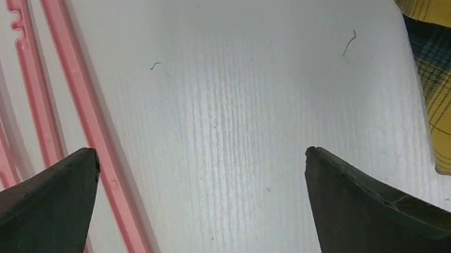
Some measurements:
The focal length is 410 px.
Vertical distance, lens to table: 26.9 centimetres
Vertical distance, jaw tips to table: 13.4 centimetres
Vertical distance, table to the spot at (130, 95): 0.0 centimetres
